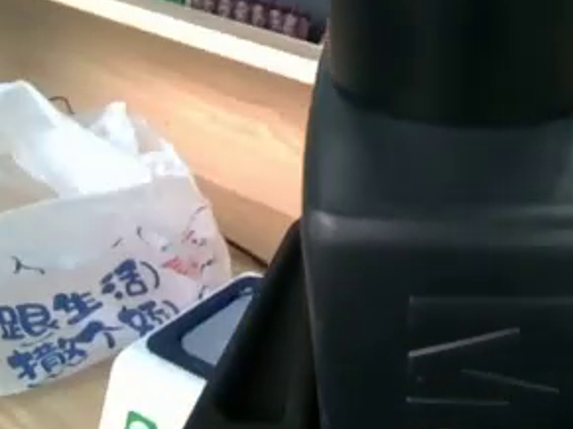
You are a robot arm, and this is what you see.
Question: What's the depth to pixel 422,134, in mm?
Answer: 66 mm

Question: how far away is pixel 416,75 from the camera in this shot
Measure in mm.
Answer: 64 mm

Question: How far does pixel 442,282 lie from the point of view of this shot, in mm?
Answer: 59 mm

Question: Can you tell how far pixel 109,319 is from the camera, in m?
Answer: 0.397 m

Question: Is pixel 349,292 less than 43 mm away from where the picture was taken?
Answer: nope

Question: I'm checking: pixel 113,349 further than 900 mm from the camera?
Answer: nope

